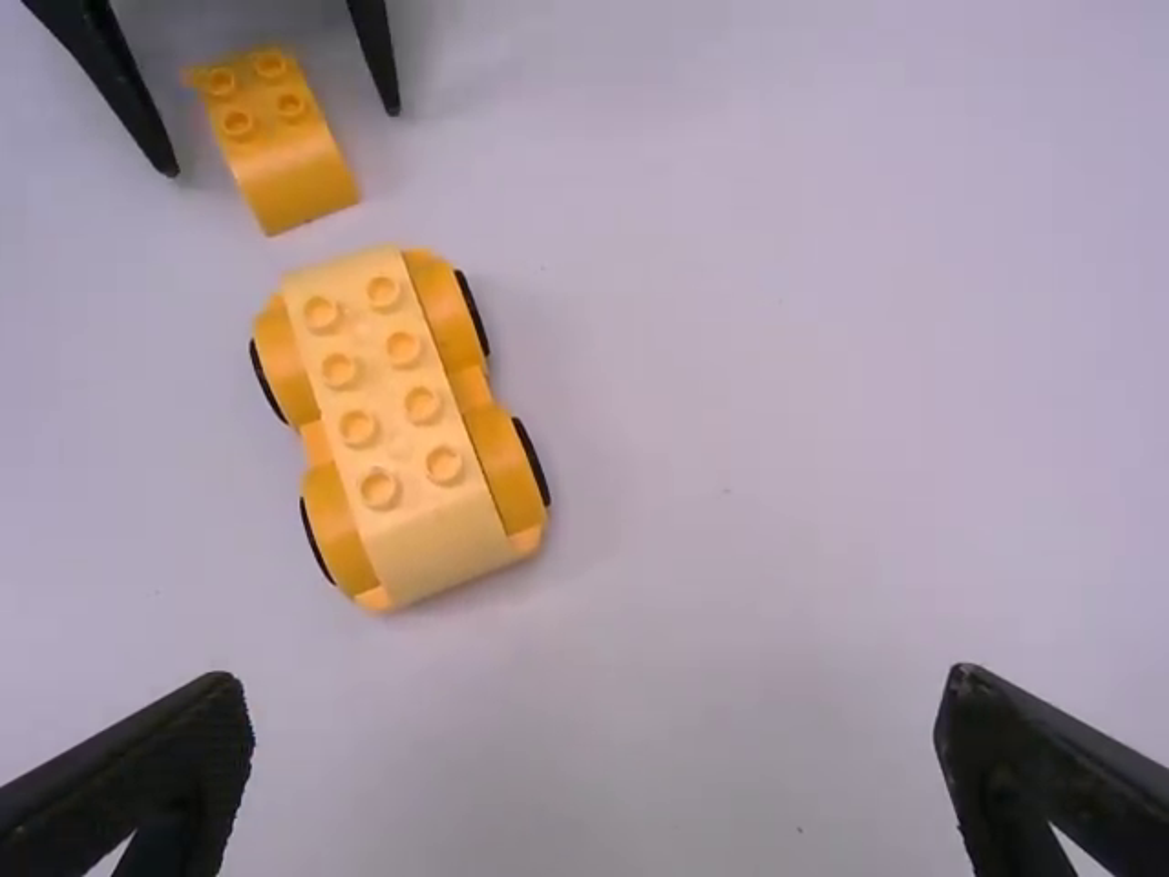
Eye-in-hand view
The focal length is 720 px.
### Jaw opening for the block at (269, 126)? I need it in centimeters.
3.2 centimeters

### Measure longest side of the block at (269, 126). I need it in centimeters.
5.5 centimeters

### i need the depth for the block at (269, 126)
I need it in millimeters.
217 millimeters

